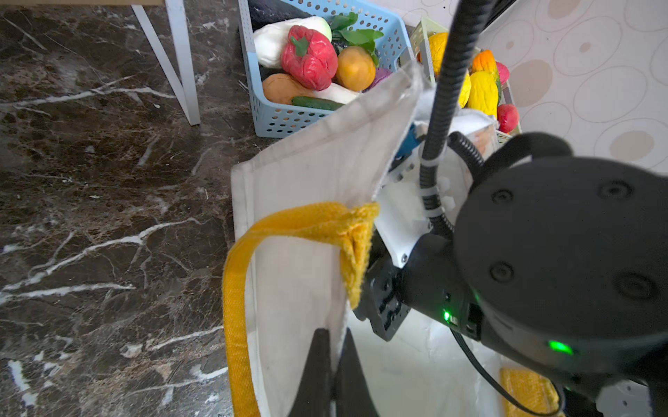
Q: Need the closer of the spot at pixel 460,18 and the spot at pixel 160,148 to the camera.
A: Of the spot at pixel 460,18 and the spot at pixel 160,148, nearest the camera position is the spot at pixel 460,18.
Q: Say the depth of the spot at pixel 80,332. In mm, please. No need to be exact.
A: In camera coordinates, the spot at pixel 80,332 has a depth of 217mm.
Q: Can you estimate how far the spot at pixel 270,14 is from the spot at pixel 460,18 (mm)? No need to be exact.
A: The distance of the spot at pixel 460,18 from the spot at pixel 270,14 is about 368mm.
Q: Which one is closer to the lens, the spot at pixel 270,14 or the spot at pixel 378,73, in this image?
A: The spot at pixel 270,14 and the spot at pixel 378,73 differ in depth, and the closer of them is the spot at pixel 270,14.
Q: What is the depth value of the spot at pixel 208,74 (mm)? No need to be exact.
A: The spot at pixel 208,74 sits 332mm from the camera.
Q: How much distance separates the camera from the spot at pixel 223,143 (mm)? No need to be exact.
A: From the lens, the spot at pixel 223,143 is about 318mm away.
